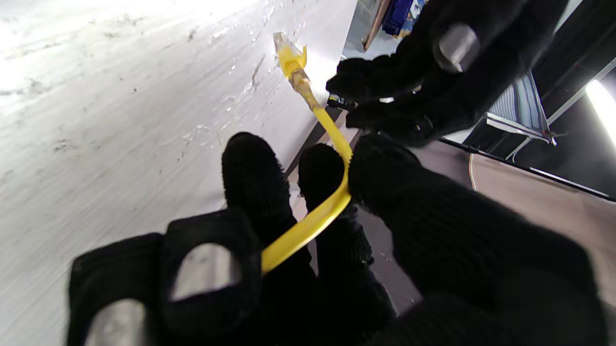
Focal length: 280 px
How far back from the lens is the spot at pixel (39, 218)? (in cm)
Roughly 14 centimetres
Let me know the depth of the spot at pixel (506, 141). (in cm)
Roughly 427 centimetres
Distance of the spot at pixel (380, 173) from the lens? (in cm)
Roughly 8 centimetres
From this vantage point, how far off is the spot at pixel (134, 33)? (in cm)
Roughly 15 centimetres
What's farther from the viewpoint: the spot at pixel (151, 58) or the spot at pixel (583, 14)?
The spot at pixel (583, 14)
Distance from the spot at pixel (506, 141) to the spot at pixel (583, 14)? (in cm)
Roughly 177 centimetres
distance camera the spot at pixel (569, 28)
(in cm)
Roughly 337 centimetres
